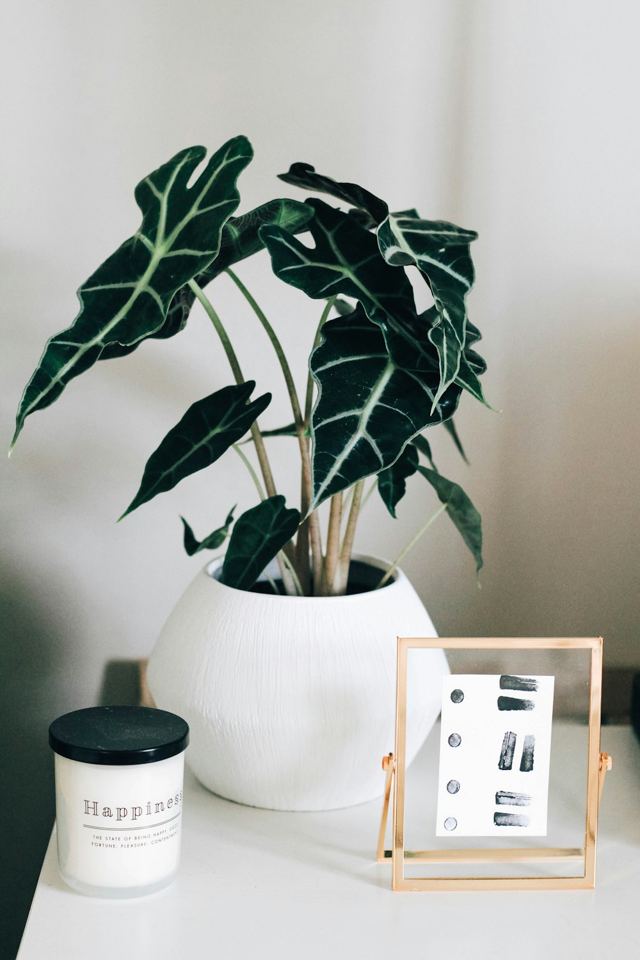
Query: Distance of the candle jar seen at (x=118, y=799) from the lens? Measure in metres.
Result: 0.813 metres
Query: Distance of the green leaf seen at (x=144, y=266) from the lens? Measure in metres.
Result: 0.780 metres
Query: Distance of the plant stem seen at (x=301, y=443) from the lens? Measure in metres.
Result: 0.932 metres
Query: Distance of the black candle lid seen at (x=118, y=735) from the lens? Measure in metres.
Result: 0.833 metres
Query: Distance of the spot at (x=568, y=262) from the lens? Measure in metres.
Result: 1.116 metres
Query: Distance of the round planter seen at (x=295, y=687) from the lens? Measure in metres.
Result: 0.877 metres
